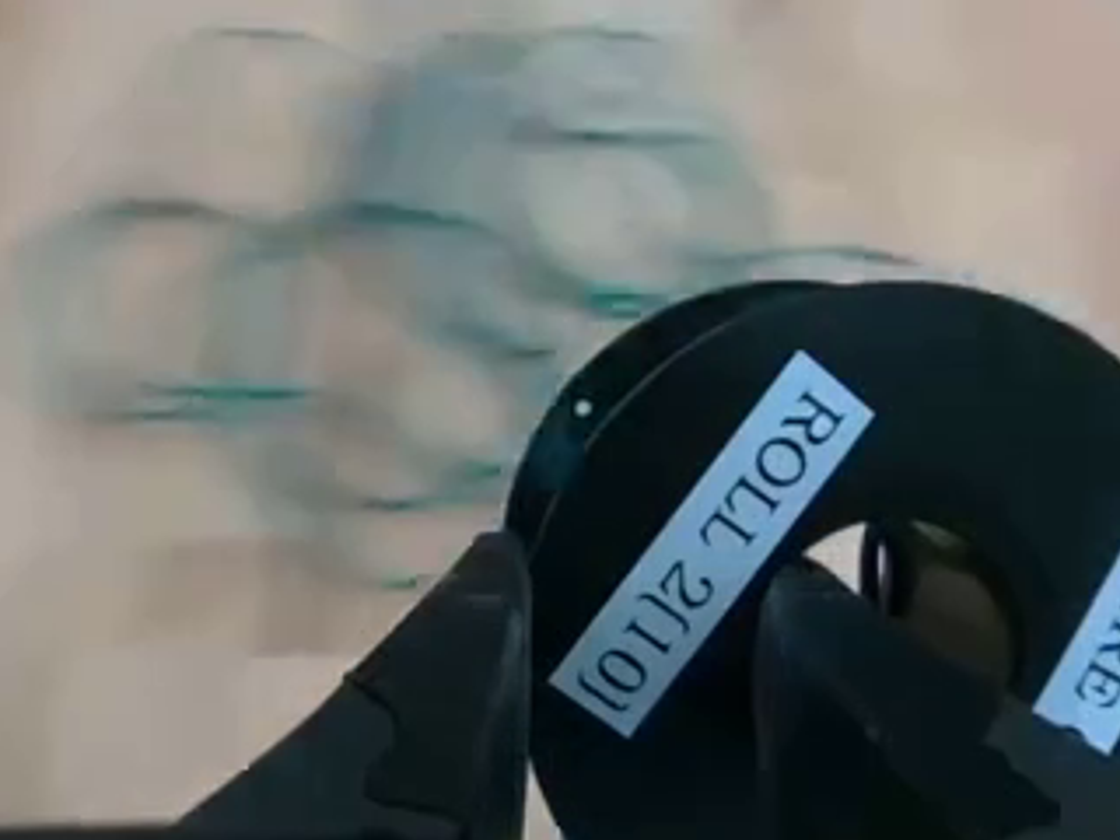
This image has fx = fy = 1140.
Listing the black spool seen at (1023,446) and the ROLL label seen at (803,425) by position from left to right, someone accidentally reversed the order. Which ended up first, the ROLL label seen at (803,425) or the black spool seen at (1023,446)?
the black spool

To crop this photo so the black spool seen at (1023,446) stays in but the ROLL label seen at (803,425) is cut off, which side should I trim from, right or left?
left

